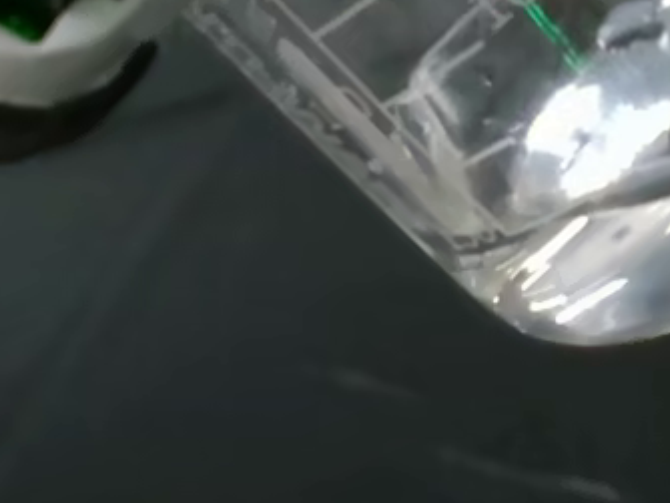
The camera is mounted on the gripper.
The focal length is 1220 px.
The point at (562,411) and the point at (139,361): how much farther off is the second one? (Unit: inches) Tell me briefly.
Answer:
Around 4.9 inches, I think.
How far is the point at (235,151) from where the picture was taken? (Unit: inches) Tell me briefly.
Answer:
The depth is 21.8 inches.
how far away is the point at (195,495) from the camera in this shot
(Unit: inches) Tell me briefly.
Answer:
Around 15.2 inches.
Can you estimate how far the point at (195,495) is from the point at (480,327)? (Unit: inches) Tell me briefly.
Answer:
About 4.1 inches, straight-line.
